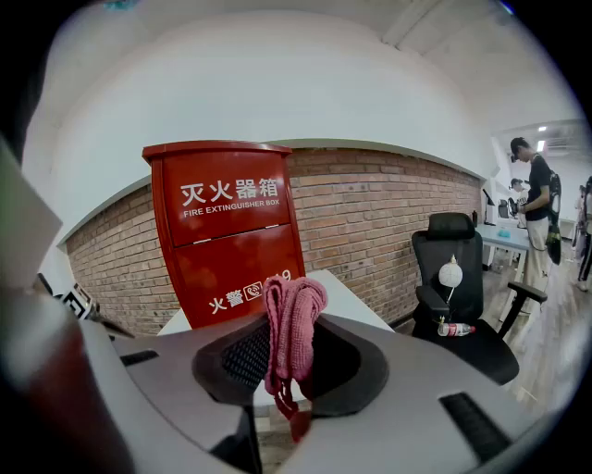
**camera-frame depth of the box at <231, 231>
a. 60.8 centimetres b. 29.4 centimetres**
b. 29.4 centimetres

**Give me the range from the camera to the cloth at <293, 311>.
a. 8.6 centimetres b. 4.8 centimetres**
a. 8.6 centimetres

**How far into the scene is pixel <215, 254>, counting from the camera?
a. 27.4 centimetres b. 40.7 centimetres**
a. 27.4 centimetres

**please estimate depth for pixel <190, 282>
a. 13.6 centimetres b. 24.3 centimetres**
b. 24.3 centimetres

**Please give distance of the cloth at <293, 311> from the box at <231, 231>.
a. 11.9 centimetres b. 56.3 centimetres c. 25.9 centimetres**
c. 25.9 centimetres

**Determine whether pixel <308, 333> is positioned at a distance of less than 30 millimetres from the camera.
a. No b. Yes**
a. No

